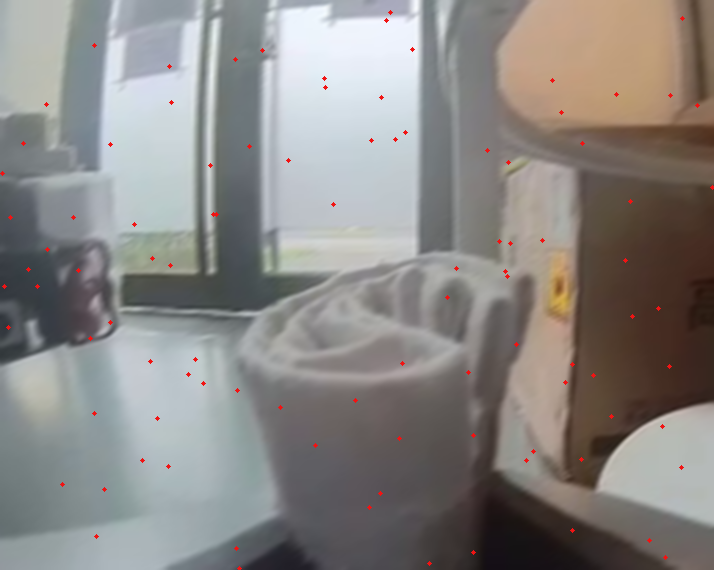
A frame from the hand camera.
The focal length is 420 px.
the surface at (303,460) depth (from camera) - 0.072 m
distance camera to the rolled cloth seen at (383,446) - 0.069 m
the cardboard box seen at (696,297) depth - 0.442 m
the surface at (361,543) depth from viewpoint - 0.074 m
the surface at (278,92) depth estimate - 1.531 m
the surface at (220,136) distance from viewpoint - 1.572 m
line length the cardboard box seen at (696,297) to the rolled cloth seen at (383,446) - 0.574 m
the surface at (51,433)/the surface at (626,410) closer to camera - The surface at (626,410)
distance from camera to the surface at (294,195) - 1.578 m
